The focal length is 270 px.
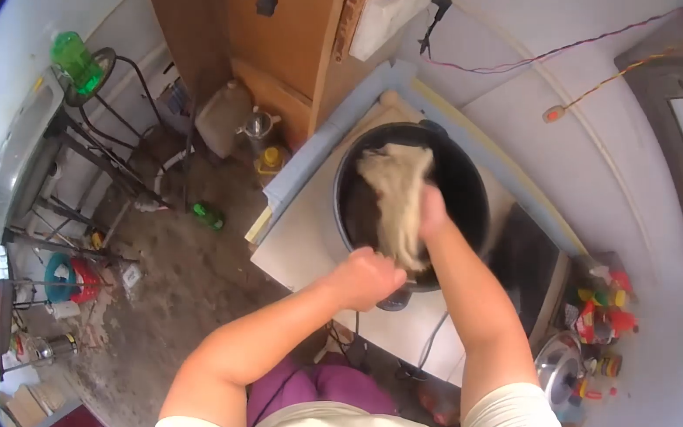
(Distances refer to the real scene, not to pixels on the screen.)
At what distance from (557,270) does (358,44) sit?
911mm

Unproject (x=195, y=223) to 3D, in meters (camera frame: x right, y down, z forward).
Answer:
(-0.685, 0.043, 1.128)

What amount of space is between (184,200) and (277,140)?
1.780 feet

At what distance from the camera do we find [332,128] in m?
0.562

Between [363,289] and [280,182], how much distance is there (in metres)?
0.280

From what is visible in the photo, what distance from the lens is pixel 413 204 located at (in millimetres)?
380

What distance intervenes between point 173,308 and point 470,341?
1.221m

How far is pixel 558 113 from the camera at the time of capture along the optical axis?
1.324ft

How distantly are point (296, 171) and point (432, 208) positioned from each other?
0.277 m

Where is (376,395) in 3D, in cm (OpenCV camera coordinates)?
(7.3, 41.2, 50.6)

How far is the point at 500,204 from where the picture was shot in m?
0.644

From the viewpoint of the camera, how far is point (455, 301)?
13.11 inches

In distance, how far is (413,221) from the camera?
1.255 ft

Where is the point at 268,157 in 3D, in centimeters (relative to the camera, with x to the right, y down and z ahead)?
(-24.7, -19.0, 87.7)

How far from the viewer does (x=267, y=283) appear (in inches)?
45.01

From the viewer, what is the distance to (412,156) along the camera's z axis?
39.1 centimetres

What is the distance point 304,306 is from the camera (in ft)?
1.107
